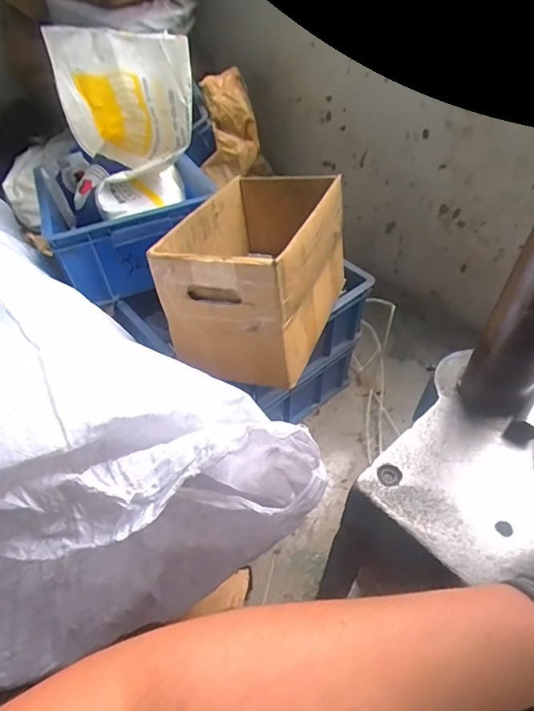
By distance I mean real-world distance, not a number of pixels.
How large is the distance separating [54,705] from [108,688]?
0.92 inches

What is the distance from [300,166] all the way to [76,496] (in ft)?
3.786

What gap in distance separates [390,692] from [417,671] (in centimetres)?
1.9

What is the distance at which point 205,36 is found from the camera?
4.084ft

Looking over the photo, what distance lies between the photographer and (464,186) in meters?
1.019

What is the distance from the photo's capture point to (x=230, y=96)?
1076 mm

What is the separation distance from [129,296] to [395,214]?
0.706 meters

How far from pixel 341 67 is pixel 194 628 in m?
1.169

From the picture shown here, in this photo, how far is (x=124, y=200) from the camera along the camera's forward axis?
0.833 m

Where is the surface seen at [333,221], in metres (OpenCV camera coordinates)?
(0.101, -0.206, 0.719)

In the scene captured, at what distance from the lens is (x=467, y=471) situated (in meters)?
0.439

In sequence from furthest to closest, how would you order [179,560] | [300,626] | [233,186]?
[233,186], [179,560], [300,626]

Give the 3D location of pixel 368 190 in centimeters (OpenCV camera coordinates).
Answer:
(25.9, -42.0, 119.5)

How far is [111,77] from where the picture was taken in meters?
0.757

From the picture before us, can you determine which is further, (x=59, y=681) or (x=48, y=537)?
(x=48, y=537)

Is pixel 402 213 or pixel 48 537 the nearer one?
pixel 48 537

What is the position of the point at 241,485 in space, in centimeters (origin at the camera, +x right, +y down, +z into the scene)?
(-2.7, 13.7, 49.3)

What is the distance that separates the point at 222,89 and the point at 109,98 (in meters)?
0.354

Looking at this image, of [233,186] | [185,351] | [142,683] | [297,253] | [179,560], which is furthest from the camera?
[233,186]

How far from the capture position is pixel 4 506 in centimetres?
37.6

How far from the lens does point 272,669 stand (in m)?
0.230

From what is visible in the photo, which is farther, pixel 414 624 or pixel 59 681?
pixel 414 624

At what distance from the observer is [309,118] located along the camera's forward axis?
121.2cm
